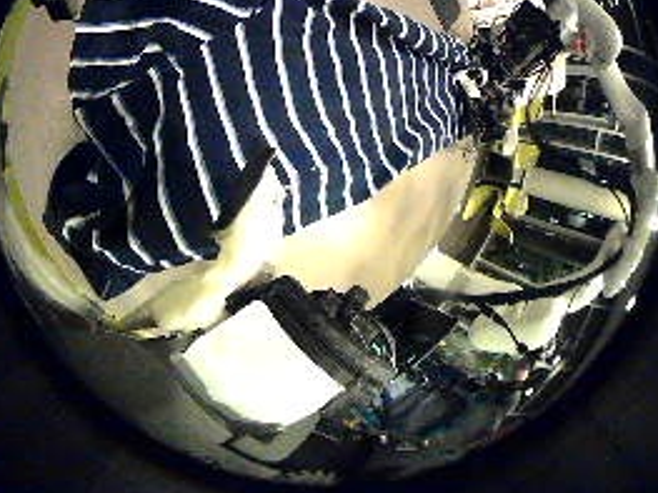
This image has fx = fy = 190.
Please tell me the depth of point (349, 1) as seen from the camera. Answer in centimetres. Digits only.
5.9
From point (484, 176), how far is point (349, 1) in centimetres? Digits only.
341.0
Looking at this photo, is point (401, 33) farther from the camera than point (484, 176)?
No
